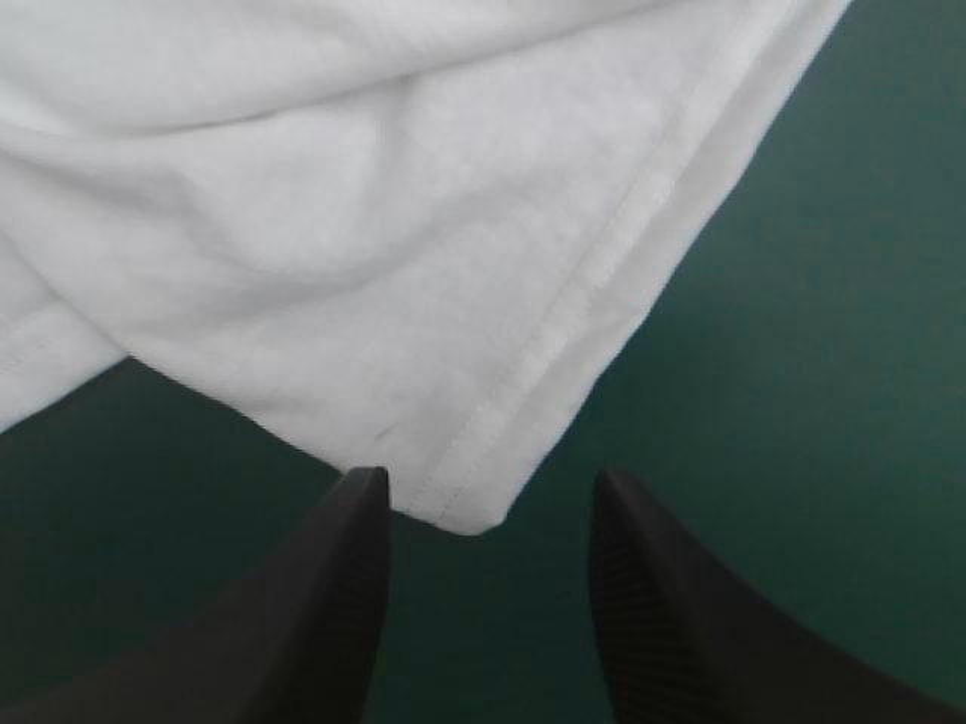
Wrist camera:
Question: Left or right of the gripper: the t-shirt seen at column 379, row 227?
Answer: left

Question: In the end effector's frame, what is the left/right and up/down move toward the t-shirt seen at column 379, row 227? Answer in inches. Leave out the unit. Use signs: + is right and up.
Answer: (-1.0, 1.3)

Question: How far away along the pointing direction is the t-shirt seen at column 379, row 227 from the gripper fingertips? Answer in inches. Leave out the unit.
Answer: 2.8

